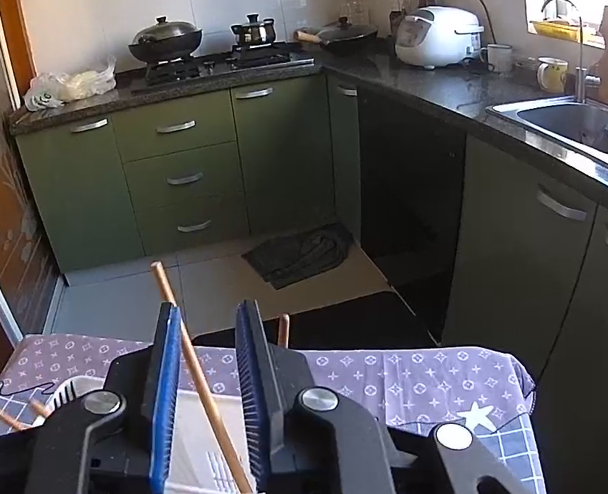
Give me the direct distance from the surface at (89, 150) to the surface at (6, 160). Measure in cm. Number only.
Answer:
34
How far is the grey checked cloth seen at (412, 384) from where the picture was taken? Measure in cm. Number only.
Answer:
43
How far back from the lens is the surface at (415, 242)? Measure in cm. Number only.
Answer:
137
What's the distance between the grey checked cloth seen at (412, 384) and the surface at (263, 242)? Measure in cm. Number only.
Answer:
162
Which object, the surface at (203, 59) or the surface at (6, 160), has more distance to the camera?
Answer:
surface at (203, 59)
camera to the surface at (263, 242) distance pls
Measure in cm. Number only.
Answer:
201
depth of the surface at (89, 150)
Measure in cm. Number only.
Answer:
153
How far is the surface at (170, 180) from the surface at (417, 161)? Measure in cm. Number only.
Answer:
99
